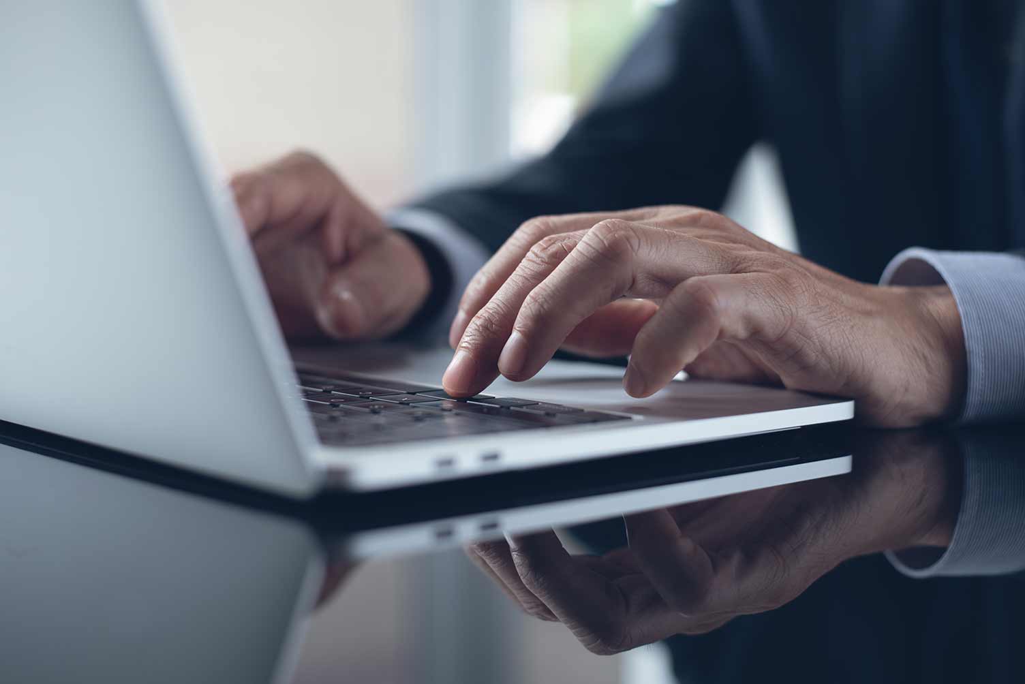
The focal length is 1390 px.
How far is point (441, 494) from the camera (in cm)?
41.6
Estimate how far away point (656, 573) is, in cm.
36.9
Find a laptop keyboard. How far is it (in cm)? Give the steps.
Position in the image: (421, 411)
Edges: (307, 407), (628, 417)
Size in pixels = sqrt((628 - 307)^2 + (417 - 407)^2) = 321 px
True size ≈ 10.3 cm
Distance = focal length * true size / size in pixels = 1390 * 10.3 / 321 = 44.6 cm
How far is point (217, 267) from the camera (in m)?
0.367
